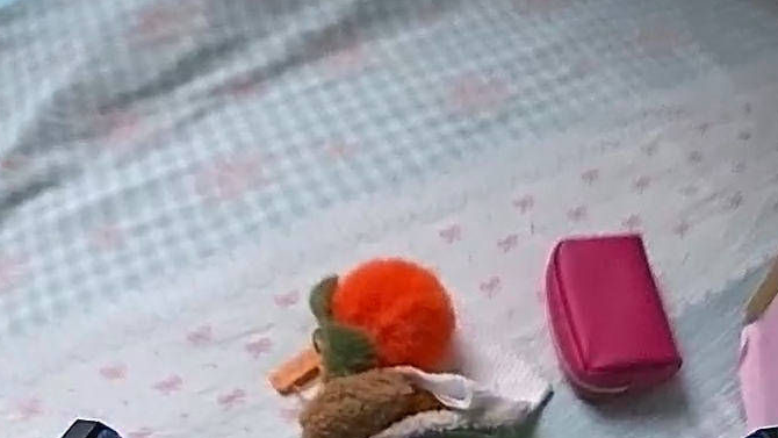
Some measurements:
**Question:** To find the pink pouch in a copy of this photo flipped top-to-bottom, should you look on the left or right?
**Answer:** right

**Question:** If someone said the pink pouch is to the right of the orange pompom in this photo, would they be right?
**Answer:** yes

